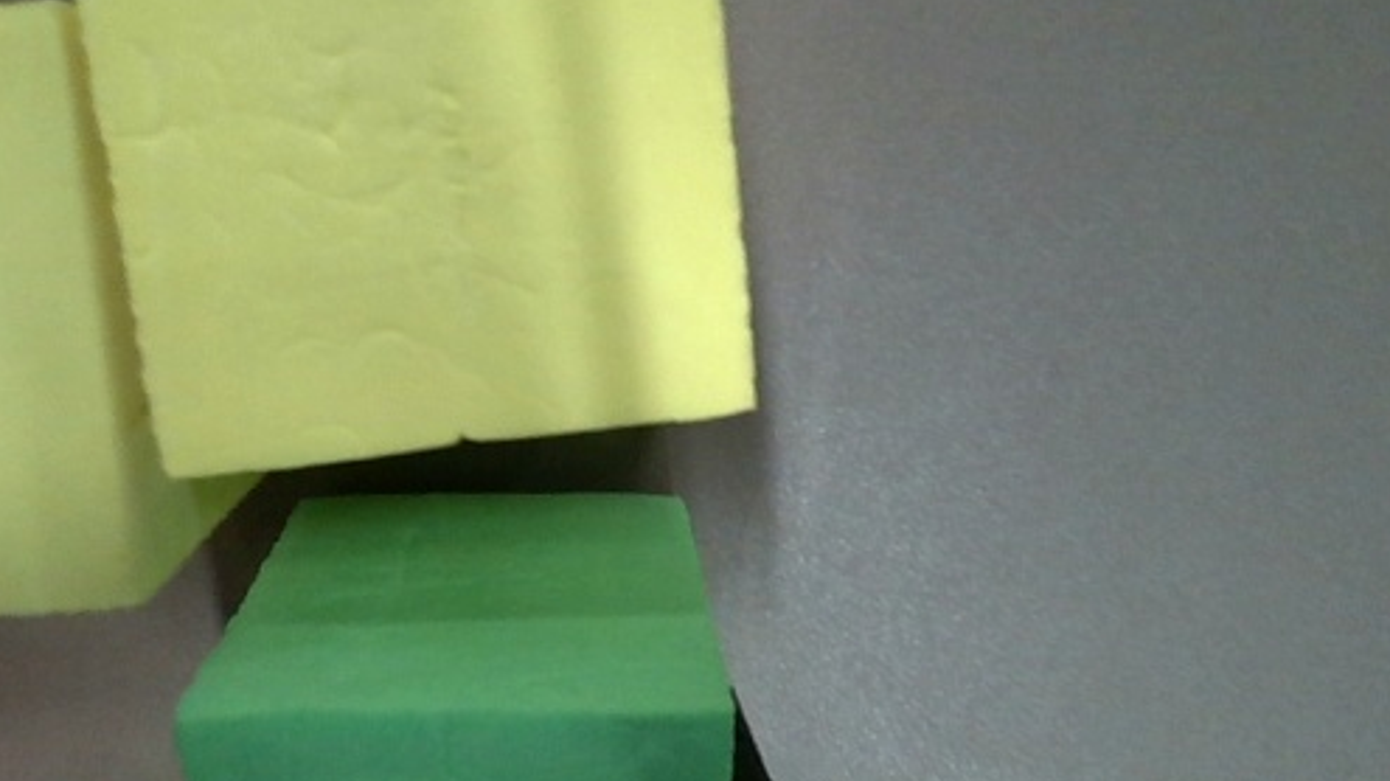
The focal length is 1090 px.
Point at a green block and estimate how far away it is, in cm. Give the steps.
Location: (453, 726)
Opposite edges: (181, 747), (731, 747)
Apparent span = 731 - 181 = 550 px
Actual span: about 5.6 cm
Depth = focal length * actual span / apparent span = 1090 * 5.6 / 550 = 11.1 cm
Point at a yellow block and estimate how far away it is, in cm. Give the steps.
Location: (414, 99)
Opposite edges: (116, 189), (729, 116)
Apparent span = sqrt((729 - 116)^2 + (189 - 116)^2) = 617 px
Actual span: about 6.2 cm
Depth = focal length * actual span / apparent span = 1090 * 6.2 / 617 = 11.0 cm
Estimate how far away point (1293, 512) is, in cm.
17.5
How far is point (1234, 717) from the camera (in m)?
0.181
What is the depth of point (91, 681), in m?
0.181
